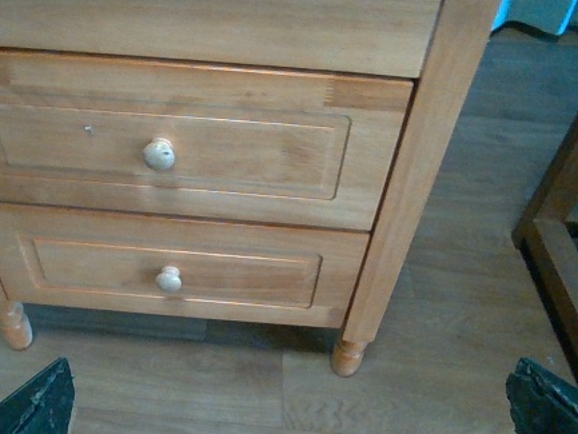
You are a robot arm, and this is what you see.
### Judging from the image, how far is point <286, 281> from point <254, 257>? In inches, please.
My estimate is 1.8 in.

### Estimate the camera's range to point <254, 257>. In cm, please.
51.1 cm, roughly.

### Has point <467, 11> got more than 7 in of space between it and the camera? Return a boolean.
true

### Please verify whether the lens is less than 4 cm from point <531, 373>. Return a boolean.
false

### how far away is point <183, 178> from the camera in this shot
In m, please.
0.446 m, roughly.

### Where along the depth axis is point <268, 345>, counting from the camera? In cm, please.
It's about 66.7 cm away.

